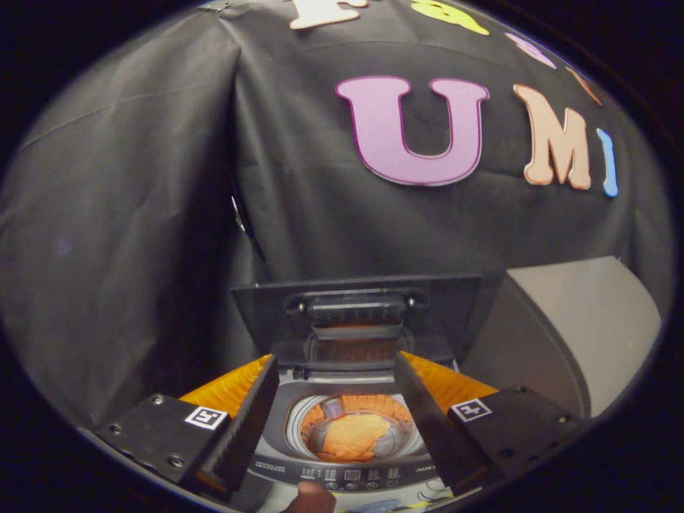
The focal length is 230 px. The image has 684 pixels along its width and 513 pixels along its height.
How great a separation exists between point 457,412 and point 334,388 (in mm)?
348

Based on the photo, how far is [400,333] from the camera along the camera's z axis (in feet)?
1.07

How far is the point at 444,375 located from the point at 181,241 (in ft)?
1.15

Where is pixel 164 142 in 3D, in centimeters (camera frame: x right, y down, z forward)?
(-24.9, -18.9, 21.7)

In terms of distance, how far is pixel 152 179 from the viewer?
0.22 m

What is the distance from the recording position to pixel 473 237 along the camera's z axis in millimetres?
505

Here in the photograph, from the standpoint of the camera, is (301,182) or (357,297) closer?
(357,297)

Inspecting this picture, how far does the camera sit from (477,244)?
0.51 m

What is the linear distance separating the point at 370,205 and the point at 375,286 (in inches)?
11.26

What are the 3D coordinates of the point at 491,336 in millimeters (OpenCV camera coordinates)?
(243, 145, 301)

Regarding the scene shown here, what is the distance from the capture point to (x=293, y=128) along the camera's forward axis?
1.353ft

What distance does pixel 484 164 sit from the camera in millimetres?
399

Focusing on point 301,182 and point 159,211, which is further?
point 301,182

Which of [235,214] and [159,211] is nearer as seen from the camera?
[159,211]

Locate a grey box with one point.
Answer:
(571, 331)

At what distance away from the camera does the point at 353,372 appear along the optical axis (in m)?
0.36

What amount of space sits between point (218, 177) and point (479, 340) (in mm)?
560

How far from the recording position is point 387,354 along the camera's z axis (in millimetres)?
355

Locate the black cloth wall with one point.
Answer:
[126,214]
